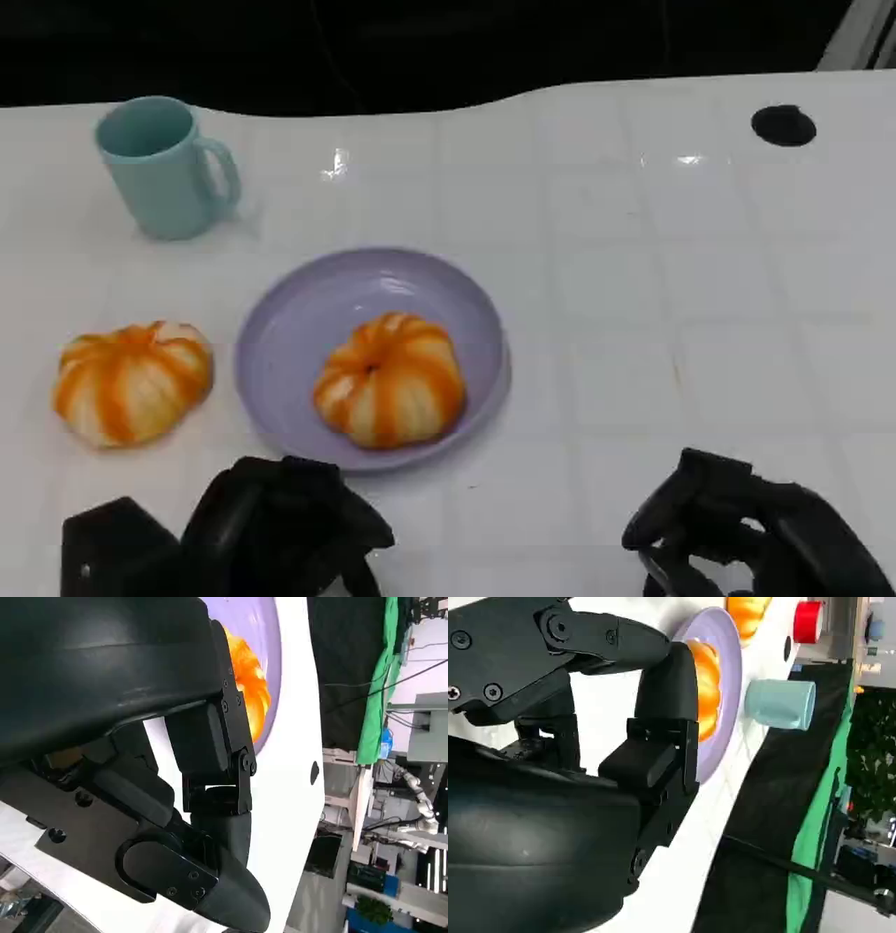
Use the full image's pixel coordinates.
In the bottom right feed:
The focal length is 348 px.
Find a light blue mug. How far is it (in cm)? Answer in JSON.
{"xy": [779, 706], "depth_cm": 53.1}
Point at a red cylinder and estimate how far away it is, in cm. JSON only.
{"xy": [809, 621], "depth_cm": 75.0}
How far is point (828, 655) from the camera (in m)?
2.245
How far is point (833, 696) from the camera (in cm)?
107.9
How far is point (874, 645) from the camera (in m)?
2.252
